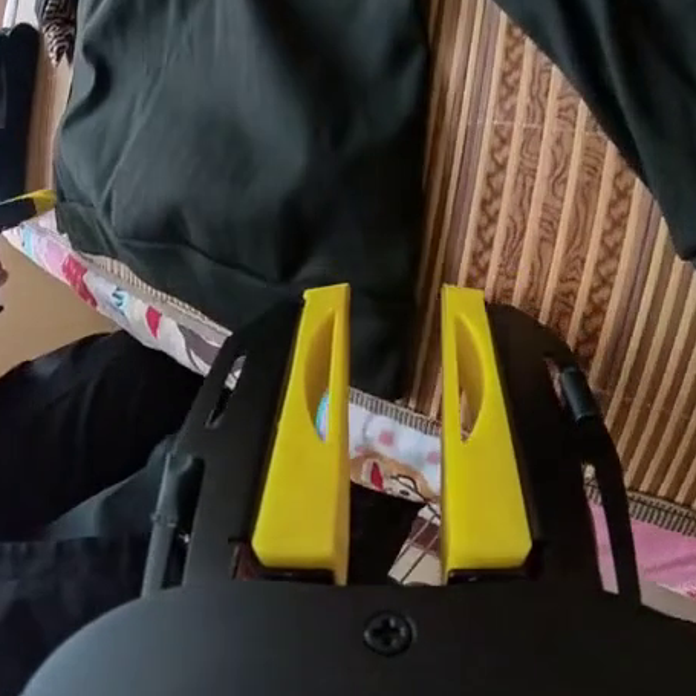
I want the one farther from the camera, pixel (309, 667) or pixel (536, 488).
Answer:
Pixel (536, 488) sits farther back.
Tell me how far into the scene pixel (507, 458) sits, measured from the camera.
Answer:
Roughly 7.3 centimeters from the viewpoint.
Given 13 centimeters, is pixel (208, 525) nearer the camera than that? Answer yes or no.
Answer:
Yes.
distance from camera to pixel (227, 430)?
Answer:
Roughly 8.1 centimeters from the viewpoint.
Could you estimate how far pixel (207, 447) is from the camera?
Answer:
The depth is 7.9 centimeters.
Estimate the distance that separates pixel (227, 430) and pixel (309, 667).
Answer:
About 4.7 centimeters.
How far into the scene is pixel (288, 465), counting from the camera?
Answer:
That's 7.5 centimeters.
